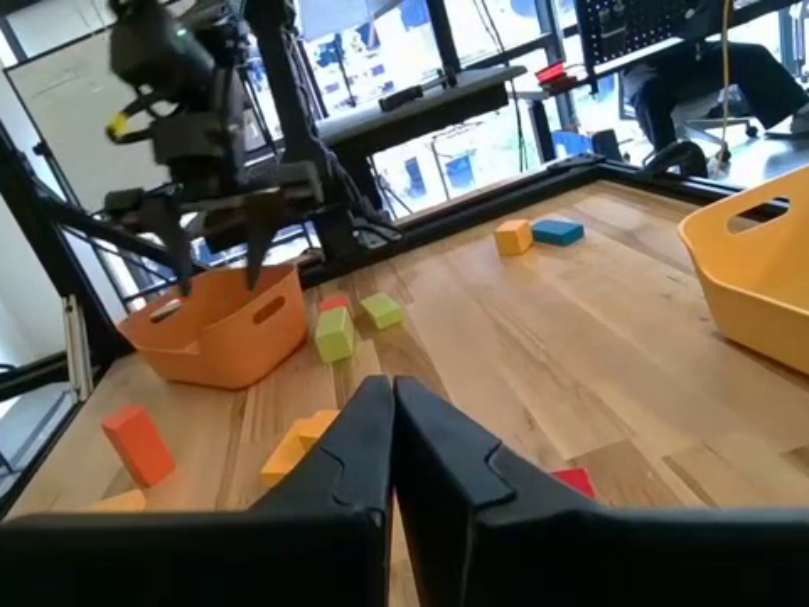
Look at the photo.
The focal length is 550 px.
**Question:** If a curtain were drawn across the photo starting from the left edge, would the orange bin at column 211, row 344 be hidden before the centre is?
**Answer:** yes

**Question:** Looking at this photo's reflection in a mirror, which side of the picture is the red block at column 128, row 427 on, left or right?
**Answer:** right

